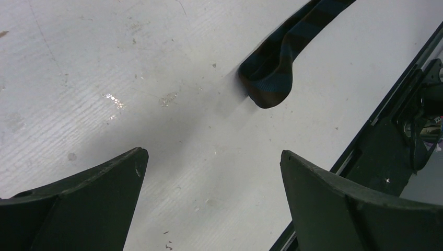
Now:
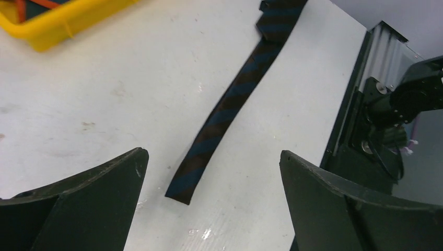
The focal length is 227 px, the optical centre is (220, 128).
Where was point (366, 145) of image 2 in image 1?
[408, 127]
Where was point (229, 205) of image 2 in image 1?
[265, 135]
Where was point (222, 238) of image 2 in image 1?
[248, 167]
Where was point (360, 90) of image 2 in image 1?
[422, 69]
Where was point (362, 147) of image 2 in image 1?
[404, 127]
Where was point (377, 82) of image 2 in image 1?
[442, 67]
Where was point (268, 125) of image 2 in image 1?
[330, 65]
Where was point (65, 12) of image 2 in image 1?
out of view
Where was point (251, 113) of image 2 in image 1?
[318, 43]
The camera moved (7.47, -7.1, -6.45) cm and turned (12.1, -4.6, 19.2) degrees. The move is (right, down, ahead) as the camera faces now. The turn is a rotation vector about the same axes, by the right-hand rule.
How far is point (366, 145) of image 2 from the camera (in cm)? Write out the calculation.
In image 1: (408, 127)
Lens distortion: small
Without the rotation = (408, 127) rotated by (-12.1, 4.6, -19.2) degrees = (435, 107)
Parallax in x = 435 − 366 = 69 px
Pixels from centre = 435 − 220 = 215 px
Depth = (focal length × move right − pixels from centre × move ahead) / parallax = (227 × 7.47 − 215 × (-6.45)) / 69 = (1695.69 − (-1386.75)) / 69 = 3082.44 / 69 = 44.7 cm
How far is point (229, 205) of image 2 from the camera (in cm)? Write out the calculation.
In image 1: (265, 135)
Lens distortion: small
Without the rotation = (265, 135) rotated by (-12.1, 4.6, -19.2) degrees = (293, 165)
Parallax in x = 293 − 229 = 64 px
Pixels from centre = 293 − 220 = 73 px
Depth = (focal length × move right − pixels from centre × move ahead) / parallax = (227 × 7.47 − 73 × (-6.45)) / 64 = (1695.69 − (-470.85)) / 64 = 2166.54 / 64 = 33.9 cm
